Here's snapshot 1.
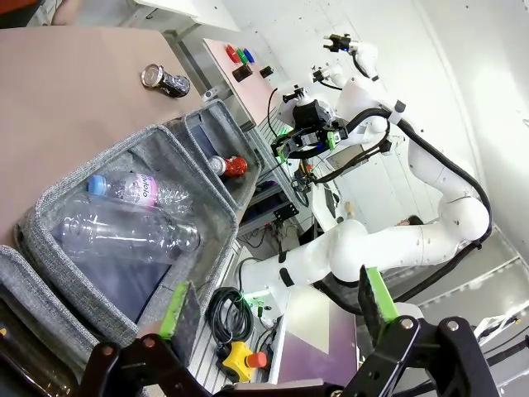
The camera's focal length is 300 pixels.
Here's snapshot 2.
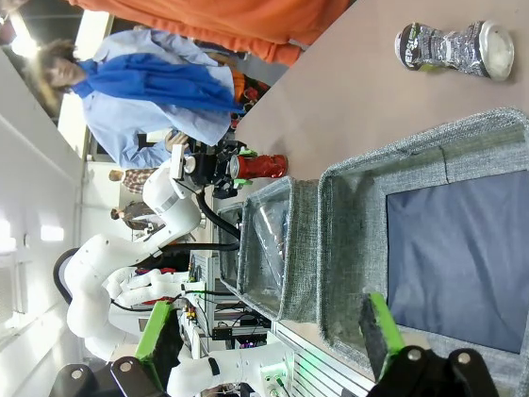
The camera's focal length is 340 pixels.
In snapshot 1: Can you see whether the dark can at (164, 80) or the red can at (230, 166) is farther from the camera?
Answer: The red can.
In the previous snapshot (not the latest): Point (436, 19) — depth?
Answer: Approximately 2331 millimeters.
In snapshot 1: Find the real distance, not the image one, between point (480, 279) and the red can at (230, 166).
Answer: Approximately 2888 millimeters.
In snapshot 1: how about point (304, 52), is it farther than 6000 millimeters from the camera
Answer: No.
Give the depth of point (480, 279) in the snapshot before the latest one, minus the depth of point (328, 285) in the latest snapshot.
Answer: 1960 millimeters.
